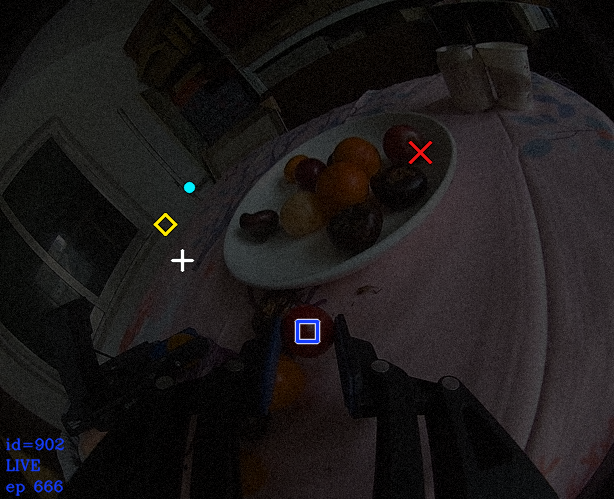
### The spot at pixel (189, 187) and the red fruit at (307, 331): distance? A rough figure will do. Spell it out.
sixty-one inches

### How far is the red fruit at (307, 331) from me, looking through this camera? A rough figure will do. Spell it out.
four inches

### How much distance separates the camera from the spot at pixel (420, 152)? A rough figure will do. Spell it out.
seven inches

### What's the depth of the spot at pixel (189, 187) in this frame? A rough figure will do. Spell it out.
fifty-three inches

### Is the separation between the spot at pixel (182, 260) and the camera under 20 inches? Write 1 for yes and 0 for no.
1

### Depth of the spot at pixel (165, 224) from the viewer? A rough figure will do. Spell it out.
forty-eight inches

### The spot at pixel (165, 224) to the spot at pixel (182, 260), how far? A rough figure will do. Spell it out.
forty-one inches

